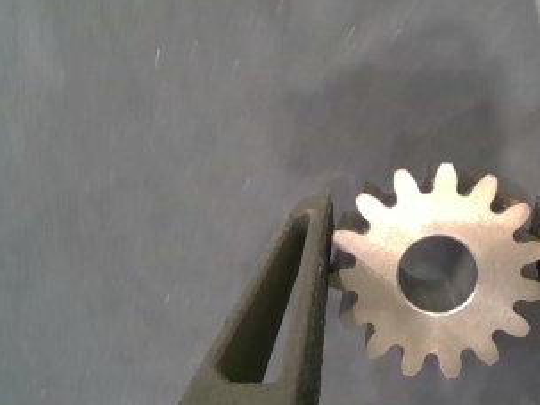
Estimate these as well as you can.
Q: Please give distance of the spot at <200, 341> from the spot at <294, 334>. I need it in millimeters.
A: The distance is about 106 millimeters.
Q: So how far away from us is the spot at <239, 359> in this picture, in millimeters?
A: The depth is 85 millimeters.
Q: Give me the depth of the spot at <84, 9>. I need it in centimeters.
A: Its depth is about 17 centimeters.
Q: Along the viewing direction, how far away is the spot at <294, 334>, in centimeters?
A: The camera is 8 centimeters from the spot at <294, 334>.
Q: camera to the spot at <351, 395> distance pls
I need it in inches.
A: Approximately 7 inches.
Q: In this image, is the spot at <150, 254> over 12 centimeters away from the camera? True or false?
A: true
